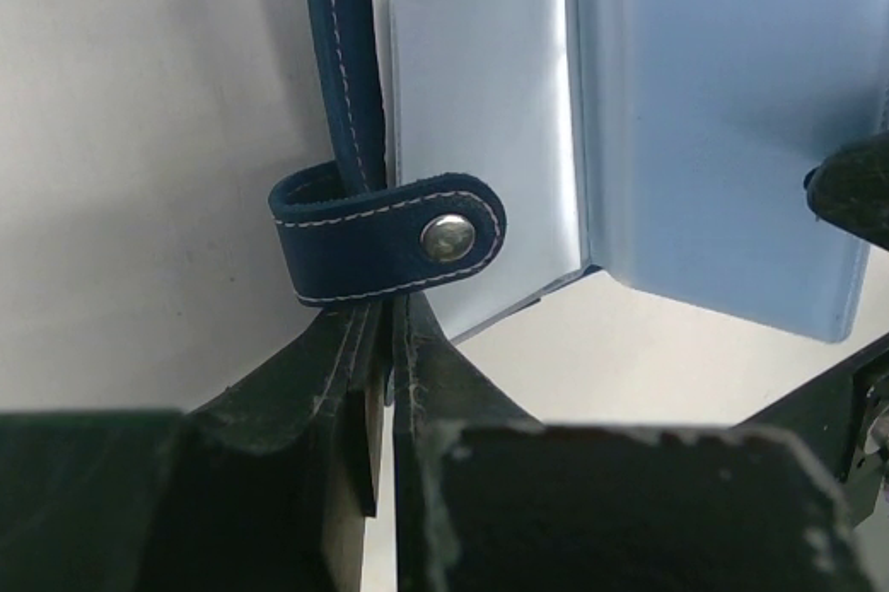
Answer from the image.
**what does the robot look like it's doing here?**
It seems to be handling the snap strap of an open item with plastic sleeves.

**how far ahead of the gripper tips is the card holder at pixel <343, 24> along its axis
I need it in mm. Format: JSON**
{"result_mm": 24}

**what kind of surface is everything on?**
A plain, pale off-white surface with a few small specks.

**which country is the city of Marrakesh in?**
Marrakesh is in Morocco.

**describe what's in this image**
A close-up of dark gripper jaws at a navy strap with white stitching and a metal snap, next to an open item with clear plastic sleeves, with part of another dark gripper at the right.

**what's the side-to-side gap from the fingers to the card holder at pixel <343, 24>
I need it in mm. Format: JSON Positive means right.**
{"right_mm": -7}

